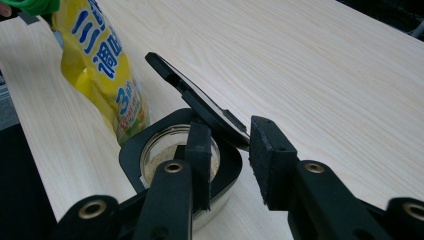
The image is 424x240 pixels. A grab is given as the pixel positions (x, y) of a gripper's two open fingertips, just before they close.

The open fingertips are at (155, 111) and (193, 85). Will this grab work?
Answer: Yes

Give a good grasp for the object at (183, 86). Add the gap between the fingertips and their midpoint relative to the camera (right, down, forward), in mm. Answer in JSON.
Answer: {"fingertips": [[155, 111], [192, 85]], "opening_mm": 35, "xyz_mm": [-27, -16, 160]}

